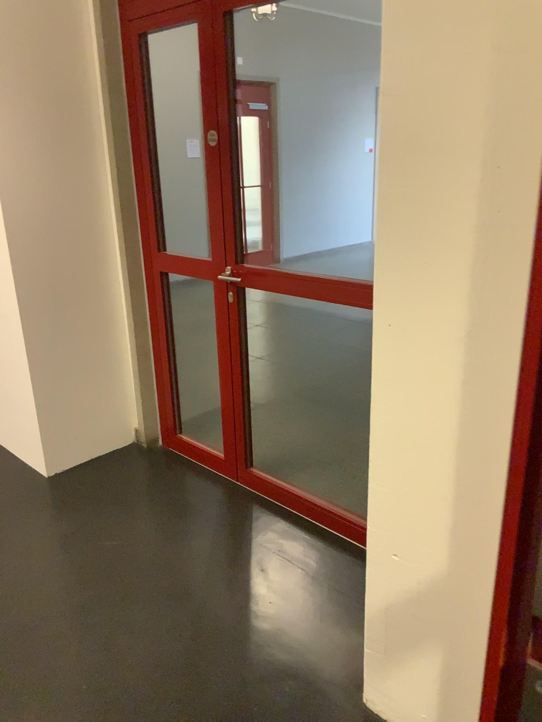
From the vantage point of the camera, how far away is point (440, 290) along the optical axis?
125cm

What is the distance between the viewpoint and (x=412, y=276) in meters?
1.28

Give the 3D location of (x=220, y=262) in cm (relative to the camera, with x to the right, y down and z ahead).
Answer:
(-22, -40, 262)

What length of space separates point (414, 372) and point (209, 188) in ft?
5.24

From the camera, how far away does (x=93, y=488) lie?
9.66 ft

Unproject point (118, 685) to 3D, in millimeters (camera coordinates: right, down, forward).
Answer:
(-463, 1017, 1833)

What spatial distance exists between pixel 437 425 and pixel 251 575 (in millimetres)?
1266

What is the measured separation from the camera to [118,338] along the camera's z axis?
3215mm

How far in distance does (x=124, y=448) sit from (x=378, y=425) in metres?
2.20

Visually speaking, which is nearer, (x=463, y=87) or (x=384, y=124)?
(x=463, y=87)

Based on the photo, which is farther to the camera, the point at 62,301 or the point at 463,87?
the point at 62,301

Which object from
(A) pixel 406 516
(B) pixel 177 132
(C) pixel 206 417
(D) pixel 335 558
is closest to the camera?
(A) pixel 406 516

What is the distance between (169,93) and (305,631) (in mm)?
2787

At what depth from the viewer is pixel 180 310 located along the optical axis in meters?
3.55

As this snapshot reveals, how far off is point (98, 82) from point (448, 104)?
7.23 feet

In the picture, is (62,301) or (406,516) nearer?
(406,516)

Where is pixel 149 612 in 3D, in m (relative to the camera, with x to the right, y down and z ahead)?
(-0.43, 0.92, 2.12)

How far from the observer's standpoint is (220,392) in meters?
2.81

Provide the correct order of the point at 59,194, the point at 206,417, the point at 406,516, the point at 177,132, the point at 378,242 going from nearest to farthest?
1. the point at 378,242
2. the point at 406,516
3. the point at 59,194
4. the point at 177,132
5. the point at 206,417

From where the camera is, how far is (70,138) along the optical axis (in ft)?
9.18

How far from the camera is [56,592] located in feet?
7.32

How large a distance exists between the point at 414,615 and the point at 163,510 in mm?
1494

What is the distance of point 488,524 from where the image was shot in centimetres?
132
